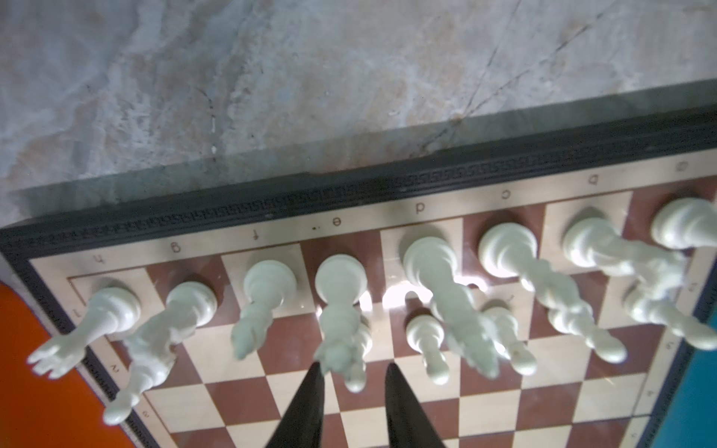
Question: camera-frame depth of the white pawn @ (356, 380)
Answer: 9.0 centimeters

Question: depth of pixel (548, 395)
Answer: 13.0 centimeters

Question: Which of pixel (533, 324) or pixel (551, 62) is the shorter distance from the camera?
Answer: pixel (551, 62)

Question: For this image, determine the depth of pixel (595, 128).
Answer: 9.0 centimeters

